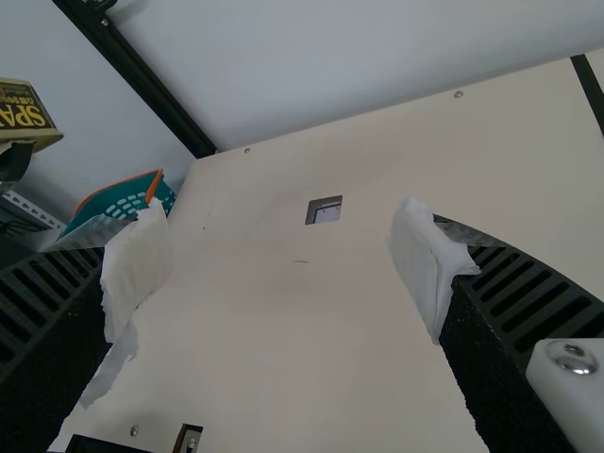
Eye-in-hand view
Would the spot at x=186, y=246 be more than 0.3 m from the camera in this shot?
yes
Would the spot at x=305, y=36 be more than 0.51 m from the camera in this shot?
yes
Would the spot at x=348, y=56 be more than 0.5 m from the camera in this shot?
yes
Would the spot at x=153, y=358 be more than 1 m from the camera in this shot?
no
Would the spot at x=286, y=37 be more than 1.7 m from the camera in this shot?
no
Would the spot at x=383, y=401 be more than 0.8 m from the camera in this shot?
no
